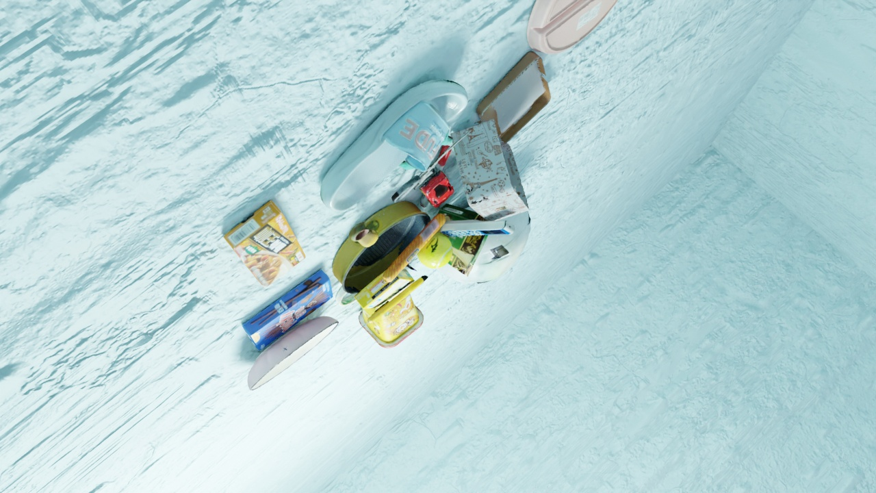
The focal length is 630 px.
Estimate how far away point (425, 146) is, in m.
0.94
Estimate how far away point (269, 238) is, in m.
0.83
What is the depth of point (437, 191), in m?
1.05
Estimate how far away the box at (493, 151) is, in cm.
105.9
